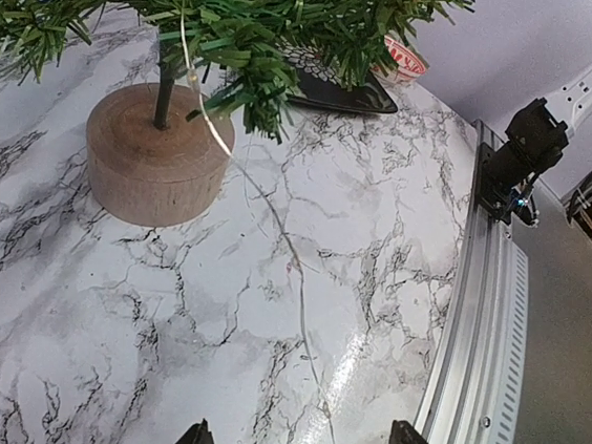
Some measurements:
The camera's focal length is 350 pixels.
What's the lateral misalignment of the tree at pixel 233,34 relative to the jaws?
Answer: left by 0.8 inches
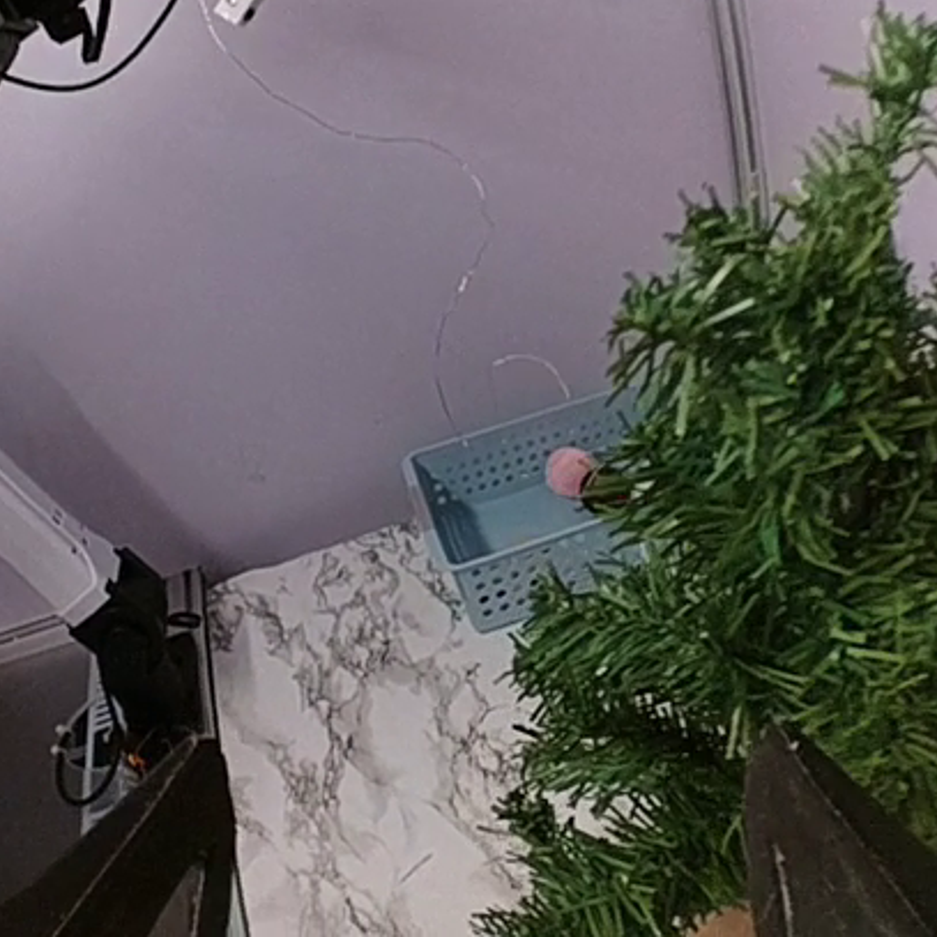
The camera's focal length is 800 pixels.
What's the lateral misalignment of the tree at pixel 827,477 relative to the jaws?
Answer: right by 3.0 inches
